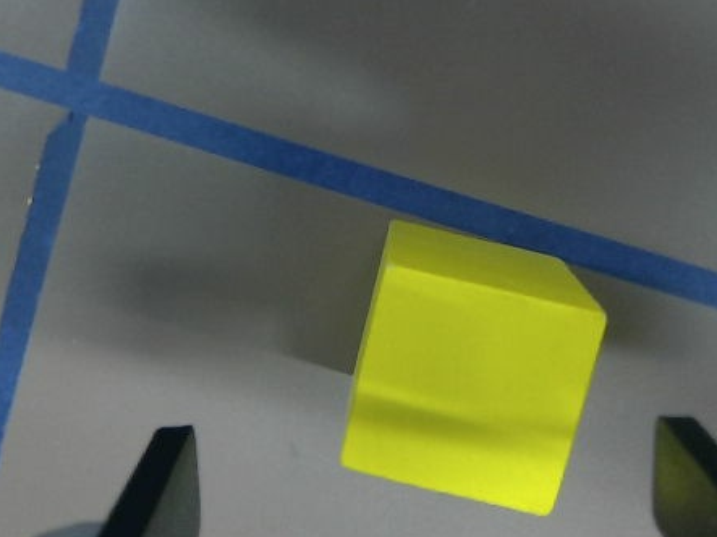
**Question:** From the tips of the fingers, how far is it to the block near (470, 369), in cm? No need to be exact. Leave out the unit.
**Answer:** 2

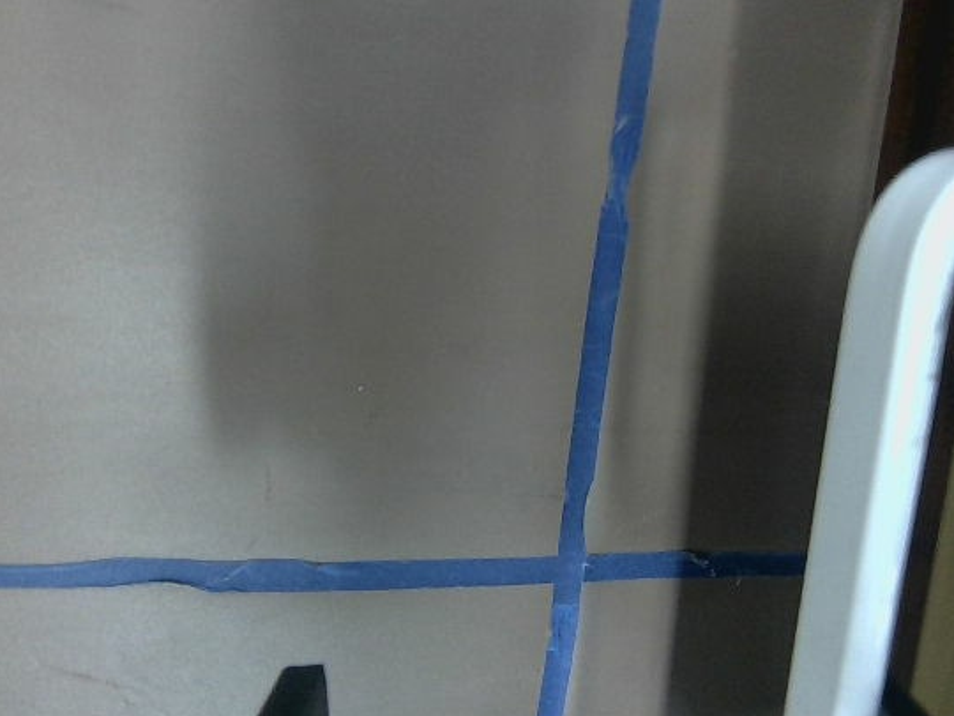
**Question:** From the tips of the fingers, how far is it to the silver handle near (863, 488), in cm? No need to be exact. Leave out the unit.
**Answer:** 7

